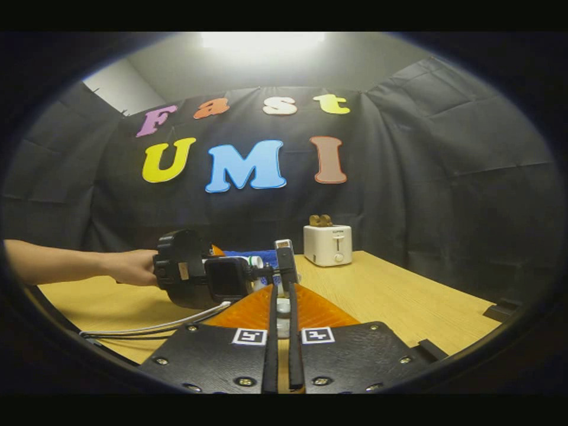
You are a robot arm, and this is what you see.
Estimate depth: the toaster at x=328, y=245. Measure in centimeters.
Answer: Looks like 56.5cm.
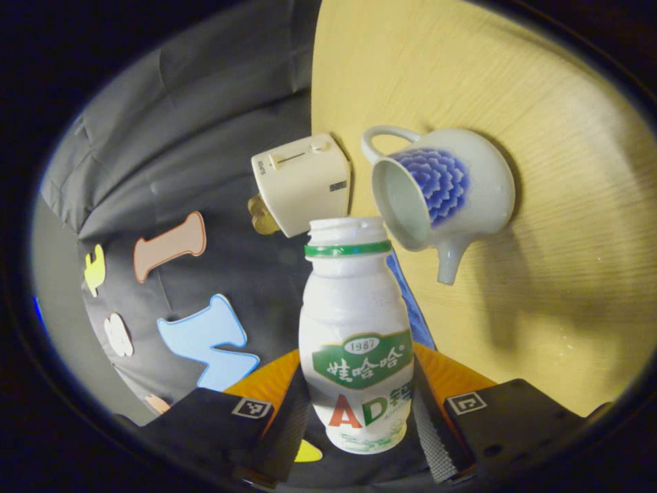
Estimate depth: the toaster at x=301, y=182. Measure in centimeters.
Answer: Looks like 37.4cm.
